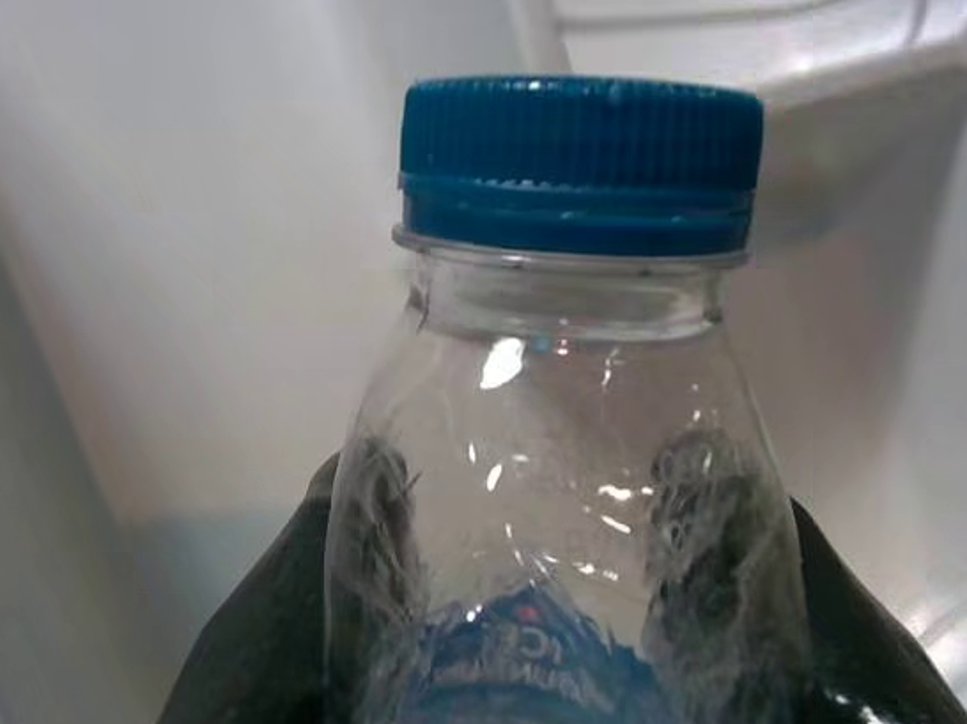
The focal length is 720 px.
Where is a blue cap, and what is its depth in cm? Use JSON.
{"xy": [526, 163], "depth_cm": 6.0}
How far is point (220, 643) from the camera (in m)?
0.064
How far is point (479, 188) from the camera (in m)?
0.062
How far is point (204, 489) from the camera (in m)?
0.168
